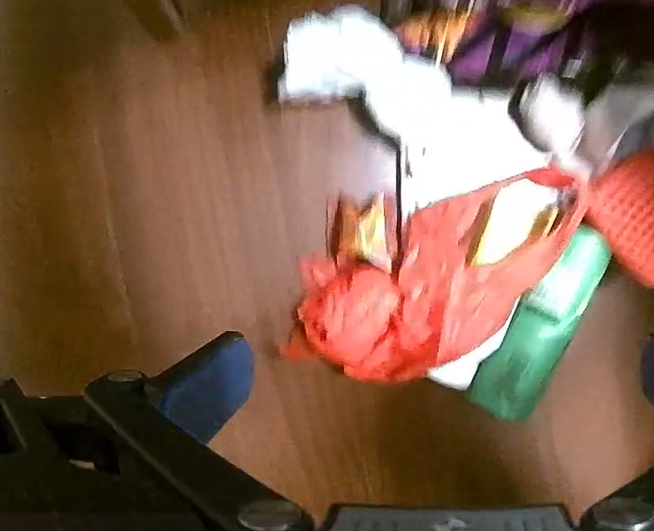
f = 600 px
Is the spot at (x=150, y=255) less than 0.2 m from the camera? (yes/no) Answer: no
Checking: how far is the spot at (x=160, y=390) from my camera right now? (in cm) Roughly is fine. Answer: The spot at (x=160, y=390) is at a depth of 10 cm.
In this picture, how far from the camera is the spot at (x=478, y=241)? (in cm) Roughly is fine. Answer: Along the camera's viewing axis, the spot at (x=478, y=241) is 38 cm out.
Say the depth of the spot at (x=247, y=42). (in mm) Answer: From the lens, the spot at (x=247, y=42) is about 426 mm away.
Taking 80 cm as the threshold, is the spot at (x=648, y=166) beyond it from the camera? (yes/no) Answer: no
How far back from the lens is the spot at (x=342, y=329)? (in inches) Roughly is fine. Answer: The spot at (x=342, y=329) appears at a camera distance of 15 in.
